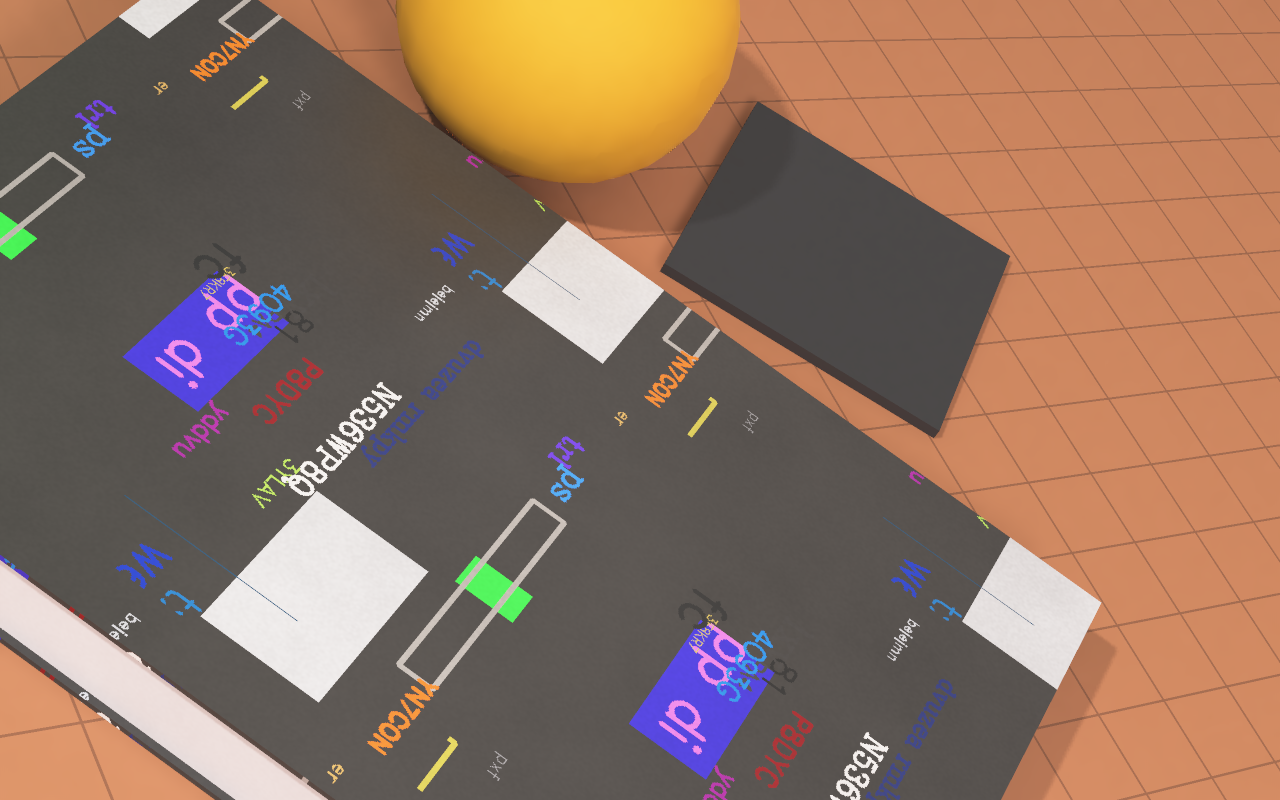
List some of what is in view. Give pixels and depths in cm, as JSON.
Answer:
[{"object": "tile", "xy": [840, 268], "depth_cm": 55.7}]

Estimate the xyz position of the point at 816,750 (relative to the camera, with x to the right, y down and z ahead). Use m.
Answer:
(0.029, 0.057, 0.450)

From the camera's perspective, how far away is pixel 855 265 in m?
0.560

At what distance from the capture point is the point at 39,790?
1.324ft

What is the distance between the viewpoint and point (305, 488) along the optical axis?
440mm

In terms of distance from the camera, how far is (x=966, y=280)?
573 millimetres

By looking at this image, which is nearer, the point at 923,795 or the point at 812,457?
the point at 923,795

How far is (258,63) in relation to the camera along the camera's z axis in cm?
50.0

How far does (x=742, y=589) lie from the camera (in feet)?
1.529

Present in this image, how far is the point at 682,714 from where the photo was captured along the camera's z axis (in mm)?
442

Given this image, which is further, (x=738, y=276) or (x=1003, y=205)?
(x=1003, y=205)

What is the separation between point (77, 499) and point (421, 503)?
58mm

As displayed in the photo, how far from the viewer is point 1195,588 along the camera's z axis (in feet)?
1.783

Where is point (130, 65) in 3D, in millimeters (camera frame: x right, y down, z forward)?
(-89, -59, 486)

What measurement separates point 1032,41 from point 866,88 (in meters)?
0.060

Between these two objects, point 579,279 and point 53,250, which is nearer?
point 53,250

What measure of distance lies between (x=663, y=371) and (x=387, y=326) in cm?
5.2

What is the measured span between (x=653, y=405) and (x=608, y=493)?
0.025 meters
